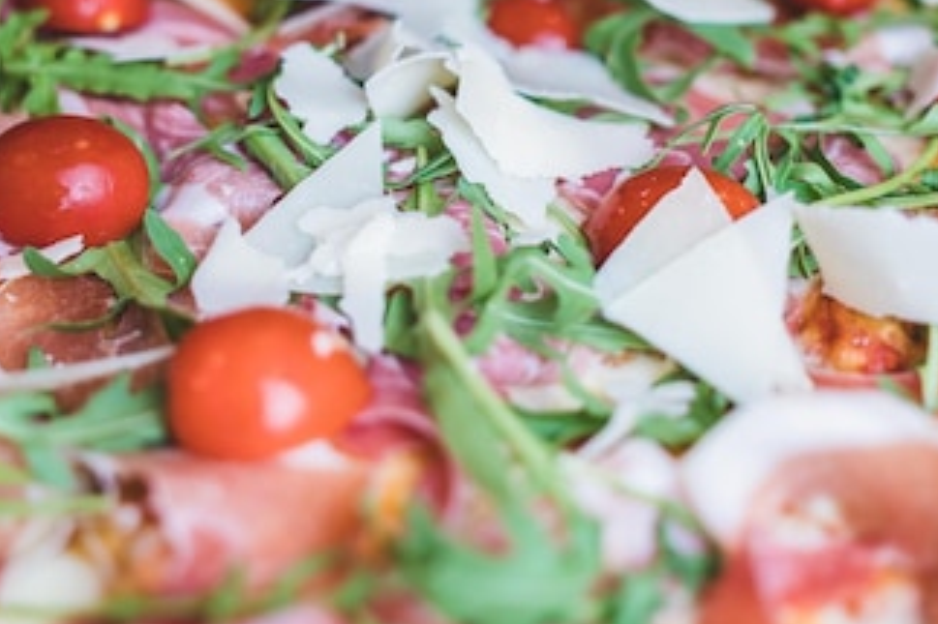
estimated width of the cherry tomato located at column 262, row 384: 0.9 in
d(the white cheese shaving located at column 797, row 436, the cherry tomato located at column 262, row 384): 3.1 in
